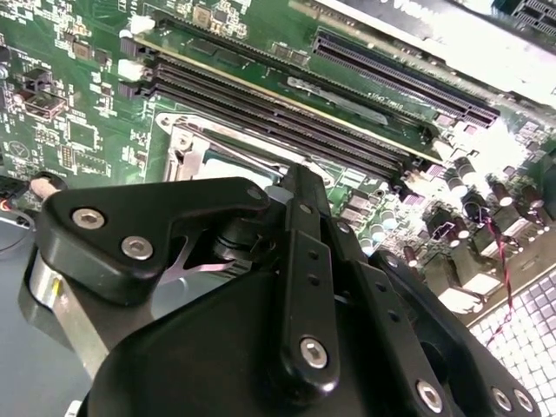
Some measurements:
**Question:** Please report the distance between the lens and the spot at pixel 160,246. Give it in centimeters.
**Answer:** 7.7 centimeters

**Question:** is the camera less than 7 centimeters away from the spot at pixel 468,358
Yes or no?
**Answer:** no

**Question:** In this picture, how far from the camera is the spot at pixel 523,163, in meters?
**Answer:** 0.178 meters

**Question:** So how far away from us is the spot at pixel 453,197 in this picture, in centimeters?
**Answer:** 19.7 centimeters

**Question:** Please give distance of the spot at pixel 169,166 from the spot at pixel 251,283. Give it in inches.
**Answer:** 5.2 inches

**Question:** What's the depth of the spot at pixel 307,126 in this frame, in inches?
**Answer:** 6.9 inches

